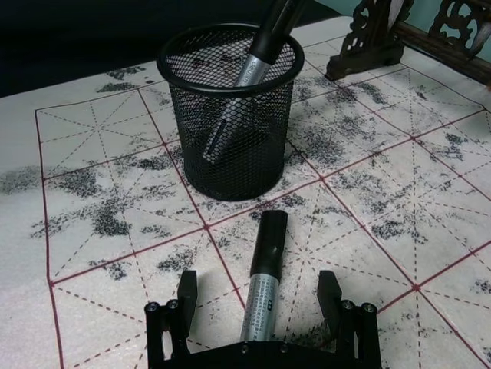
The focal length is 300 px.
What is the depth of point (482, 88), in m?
0.32
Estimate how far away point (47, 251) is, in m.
0.20
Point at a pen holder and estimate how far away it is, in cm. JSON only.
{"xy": [241, 121], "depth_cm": 17.4}
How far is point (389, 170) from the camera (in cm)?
24.6
